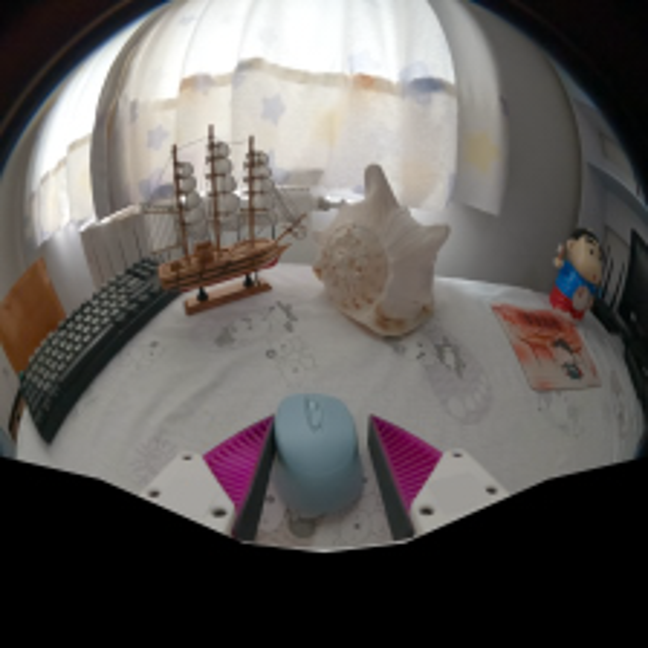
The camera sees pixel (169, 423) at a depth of eighteen centimetres.
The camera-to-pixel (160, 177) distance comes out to fifty centimetres.
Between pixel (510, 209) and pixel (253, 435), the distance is eighty-one centimetres.
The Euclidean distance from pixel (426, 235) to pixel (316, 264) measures fifteen centimetres.
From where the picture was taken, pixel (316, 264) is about thirty-three centimetres away.
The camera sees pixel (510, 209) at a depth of fifty-three centimetres.
